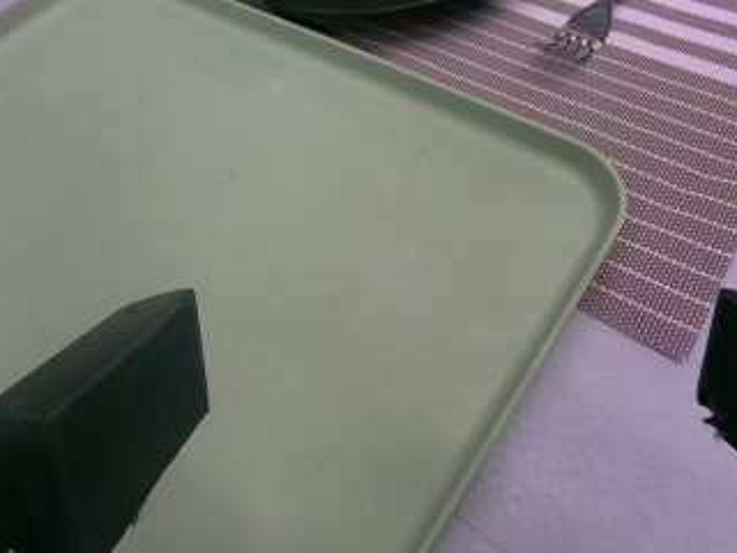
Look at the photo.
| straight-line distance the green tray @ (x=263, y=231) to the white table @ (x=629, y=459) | 17.0 centimeters. |
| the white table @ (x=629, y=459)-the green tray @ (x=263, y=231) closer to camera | The white table. |
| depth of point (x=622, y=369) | 17.7 centimeters. |
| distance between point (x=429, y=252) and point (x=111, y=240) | 14.6 centimeters. |
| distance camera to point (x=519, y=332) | 18.7 centimeters. |
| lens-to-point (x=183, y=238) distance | 23.2 centimeters. |
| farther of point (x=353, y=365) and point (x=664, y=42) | Point (x=664, y=42). |
